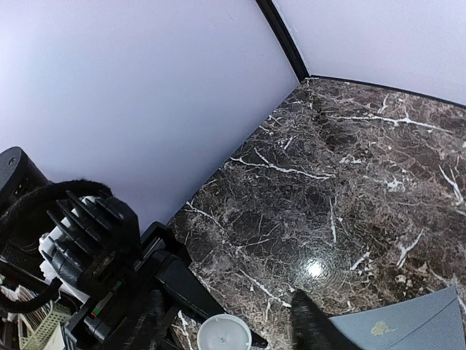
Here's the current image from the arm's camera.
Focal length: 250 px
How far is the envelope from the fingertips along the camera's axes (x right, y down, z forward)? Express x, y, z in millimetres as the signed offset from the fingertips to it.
(253, 127, 127)
